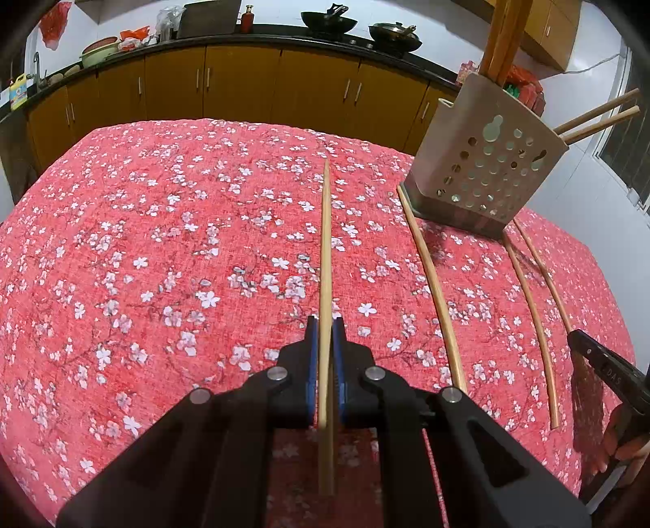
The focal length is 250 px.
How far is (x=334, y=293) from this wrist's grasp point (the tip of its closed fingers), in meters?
0.027

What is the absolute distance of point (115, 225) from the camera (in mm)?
141

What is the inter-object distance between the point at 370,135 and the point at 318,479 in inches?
56.90

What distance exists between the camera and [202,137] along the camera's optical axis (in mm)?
243

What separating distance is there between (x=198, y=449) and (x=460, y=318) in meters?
0.173

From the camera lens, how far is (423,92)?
101.9 cm

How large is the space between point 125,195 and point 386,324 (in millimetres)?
233

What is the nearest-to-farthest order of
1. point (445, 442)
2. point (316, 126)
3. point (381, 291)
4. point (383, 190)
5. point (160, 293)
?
point (445, 442) → point (160, 293) → point (381, 291) → point (383, 190) → point (316, 126)

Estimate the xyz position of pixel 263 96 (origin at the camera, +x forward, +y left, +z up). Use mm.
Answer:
(1035, 307, 857)

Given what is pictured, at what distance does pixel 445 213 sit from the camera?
0.222m

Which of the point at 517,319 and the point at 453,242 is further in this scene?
the point at 453,242

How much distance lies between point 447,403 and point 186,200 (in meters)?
0.209

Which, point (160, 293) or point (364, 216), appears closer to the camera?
point (160, 293)

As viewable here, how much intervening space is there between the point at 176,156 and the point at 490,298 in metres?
0.329

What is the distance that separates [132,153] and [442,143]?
322 mm

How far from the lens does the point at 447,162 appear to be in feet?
0.586

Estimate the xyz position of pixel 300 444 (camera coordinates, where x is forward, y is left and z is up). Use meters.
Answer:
(0.093, 0.011, -0.082)

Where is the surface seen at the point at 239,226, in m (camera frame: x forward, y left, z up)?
(0.167, 0.060, 0.027)

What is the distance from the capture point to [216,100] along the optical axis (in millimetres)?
1010

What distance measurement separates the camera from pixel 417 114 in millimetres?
1124

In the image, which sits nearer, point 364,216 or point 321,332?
point 321,332

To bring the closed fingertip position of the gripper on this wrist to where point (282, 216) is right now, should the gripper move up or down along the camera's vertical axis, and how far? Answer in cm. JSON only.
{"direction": "up", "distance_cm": 7.1}

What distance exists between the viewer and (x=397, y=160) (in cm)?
29.5

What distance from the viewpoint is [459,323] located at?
6.08 inches

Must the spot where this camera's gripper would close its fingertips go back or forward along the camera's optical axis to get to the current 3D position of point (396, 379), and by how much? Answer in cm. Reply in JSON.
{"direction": "back", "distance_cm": 5.6}

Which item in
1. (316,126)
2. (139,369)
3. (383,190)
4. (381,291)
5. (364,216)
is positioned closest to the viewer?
(139,369)

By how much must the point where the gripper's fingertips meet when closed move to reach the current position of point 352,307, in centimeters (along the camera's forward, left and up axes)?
(1.6, -1.7, 1.0)
